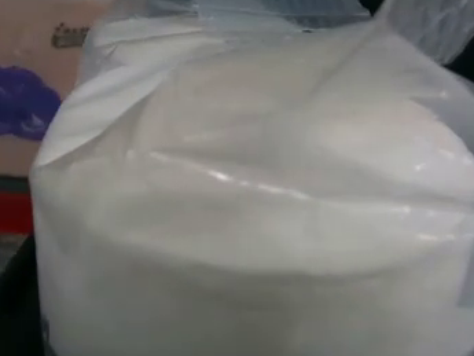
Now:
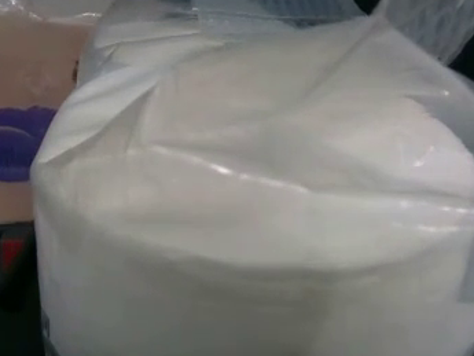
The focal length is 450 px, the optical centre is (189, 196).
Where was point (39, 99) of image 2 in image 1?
[19, 60]
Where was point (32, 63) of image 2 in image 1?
[14, 25]
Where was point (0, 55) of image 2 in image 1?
out of view
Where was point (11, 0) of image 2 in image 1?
out of view
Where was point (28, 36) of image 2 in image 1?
out of view
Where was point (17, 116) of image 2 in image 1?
out of view
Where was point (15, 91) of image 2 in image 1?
out of view
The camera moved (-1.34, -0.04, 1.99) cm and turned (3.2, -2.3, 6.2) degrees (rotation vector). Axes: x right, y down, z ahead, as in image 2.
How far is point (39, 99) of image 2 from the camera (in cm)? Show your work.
Same point in image 1: (19, 60)
Lens distortion: small
Without the rotation = (19, 60) rotated by (-3.2, 2.3, -6.2) degrees = (30, 106)
Parallax in x = 30 − 39 = -9 px, too small to triangulate
Depth by eye ≈ 26.5 cm
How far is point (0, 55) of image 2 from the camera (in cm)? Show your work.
Same point in image 1: out of view, so can't triangulate
Depth by eye ≈ 24.1 cm
